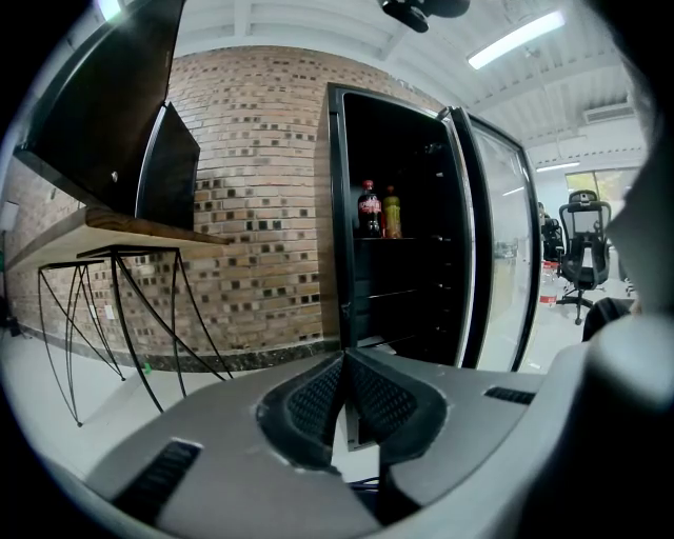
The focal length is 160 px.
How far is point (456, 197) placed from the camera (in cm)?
36.4

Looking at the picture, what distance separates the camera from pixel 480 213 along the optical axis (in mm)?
331

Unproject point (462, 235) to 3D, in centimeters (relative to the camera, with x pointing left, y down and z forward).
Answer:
(-34.7, -9.3, 37.1)

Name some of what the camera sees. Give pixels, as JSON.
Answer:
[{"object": "fridge", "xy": [395, 254]}]

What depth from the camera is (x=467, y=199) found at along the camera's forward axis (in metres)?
0.34

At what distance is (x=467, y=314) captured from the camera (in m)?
0.37

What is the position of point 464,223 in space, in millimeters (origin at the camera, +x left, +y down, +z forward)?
(-346, -124, 358)

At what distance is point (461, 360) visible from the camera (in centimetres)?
39.0

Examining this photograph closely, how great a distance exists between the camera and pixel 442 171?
0.38m

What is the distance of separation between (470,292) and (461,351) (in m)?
0.19

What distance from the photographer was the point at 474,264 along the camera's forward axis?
1.176ft

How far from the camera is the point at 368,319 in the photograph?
621 millimetres
